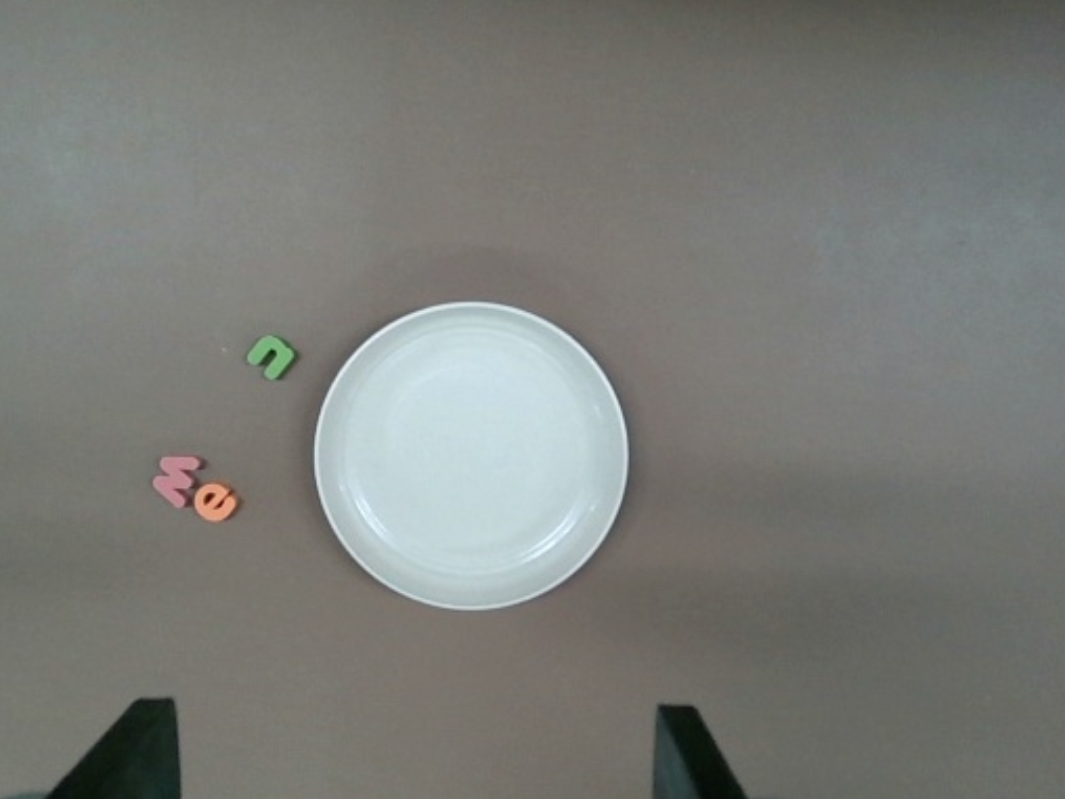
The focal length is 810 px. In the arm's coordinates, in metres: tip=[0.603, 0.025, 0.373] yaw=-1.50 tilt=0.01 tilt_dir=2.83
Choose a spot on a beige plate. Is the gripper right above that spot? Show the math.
Beige plate: pixel (472, 456)
Where the gripper would land: (457, 445)
Error right in the image ≈ 0.010 m
Error up in the image ≈ -0.007 m
Image right, in the arm's axes = (cos(yaw), sin(yaw)) = (cos(-1.50), sin(-1.50)) = (0.071, -0.997)
Image up, in the arm's axes = (-sin(yaw), cos(yaw)) = (0.997, 0.071)
Move = error right × image right + error up × image up = 0.010 × (0.071, -0.997) + (-0.007) × (0.997, 0.071) = (-0.006, -0.010) m
Target = tip + move = (0.603, 0.025) + (-0.006, -0.010) = (0.597, 0.015) m
Length of the move = √((-0.006)² + (-0.010)²) = 0.012 m
Lined up (within 0.02 m)? 0.012 < 0.02, so yes
